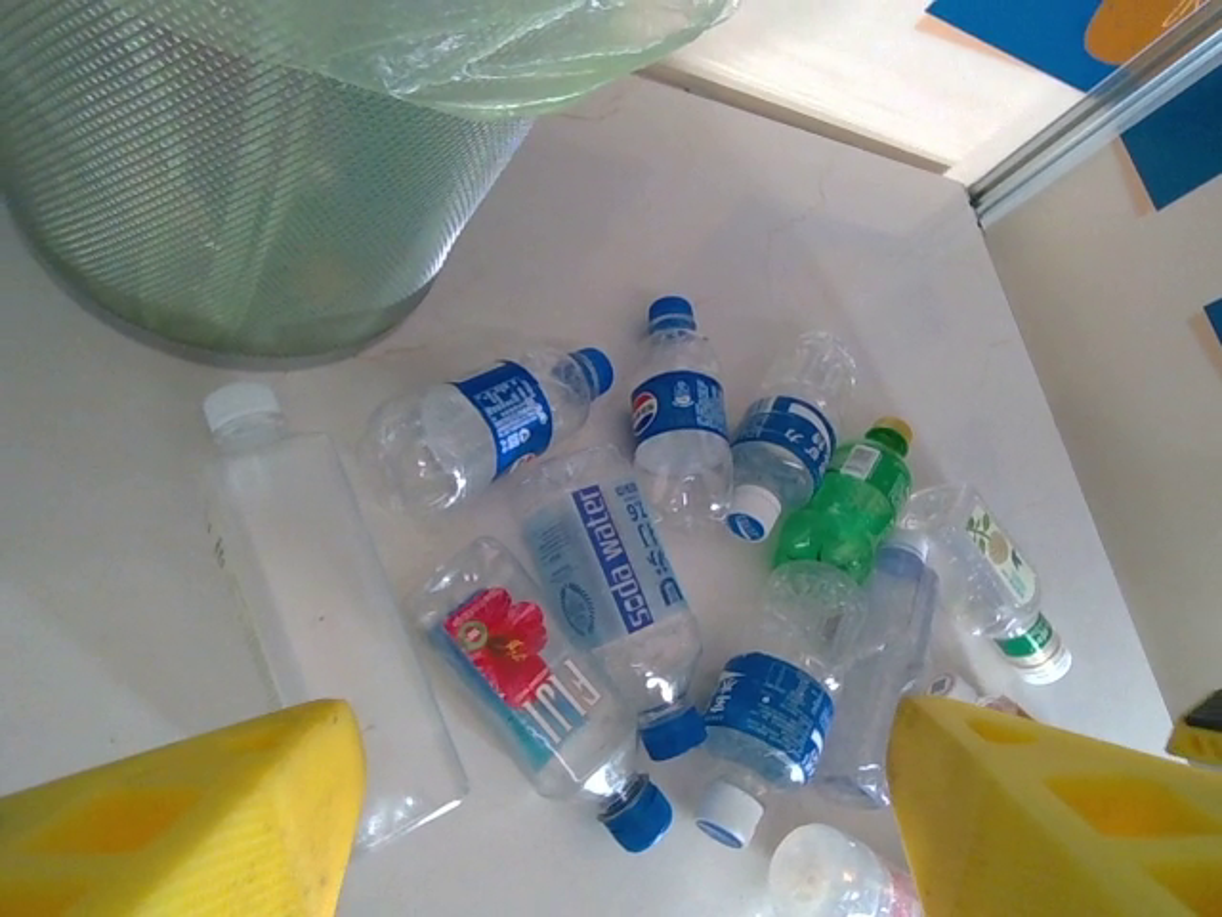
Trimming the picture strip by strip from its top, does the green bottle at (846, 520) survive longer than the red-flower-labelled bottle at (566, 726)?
no
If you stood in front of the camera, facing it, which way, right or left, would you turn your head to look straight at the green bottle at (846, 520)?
left
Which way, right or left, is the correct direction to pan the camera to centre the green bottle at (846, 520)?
right
